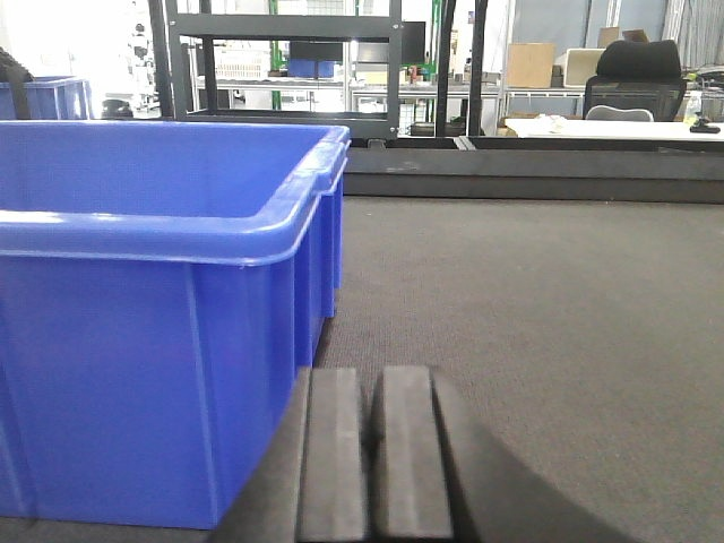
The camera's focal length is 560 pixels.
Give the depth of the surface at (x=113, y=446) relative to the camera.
28 centimeters.
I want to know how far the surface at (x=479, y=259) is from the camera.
71 centimeters.
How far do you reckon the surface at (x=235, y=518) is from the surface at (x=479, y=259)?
66 centimeters.
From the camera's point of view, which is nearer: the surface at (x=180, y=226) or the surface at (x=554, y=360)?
The surface at (x=180, y=226).
